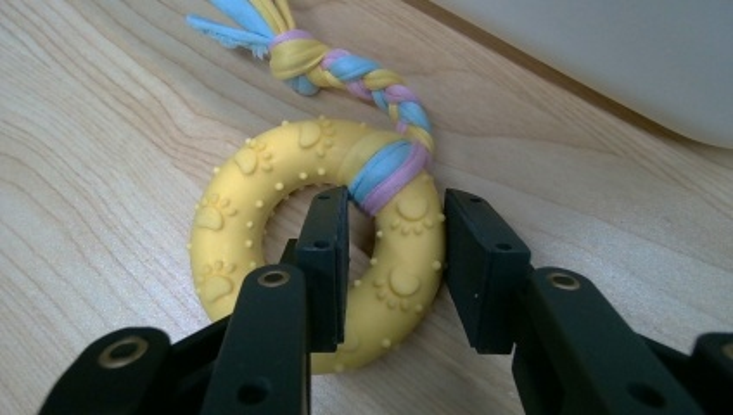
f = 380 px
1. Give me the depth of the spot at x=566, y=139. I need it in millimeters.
120 mm.
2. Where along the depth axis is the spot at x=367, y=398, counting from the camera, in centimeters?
10.3 cm.
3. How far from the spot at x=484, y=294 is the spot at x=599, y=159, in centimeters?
7.3 cm.
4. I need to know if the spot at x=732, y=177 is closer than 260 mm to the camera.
Yep.
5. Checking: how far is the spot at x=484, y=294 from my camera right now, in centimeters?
7.4 cm.
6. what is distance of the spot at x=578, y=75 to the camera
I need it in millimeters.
115 mm.
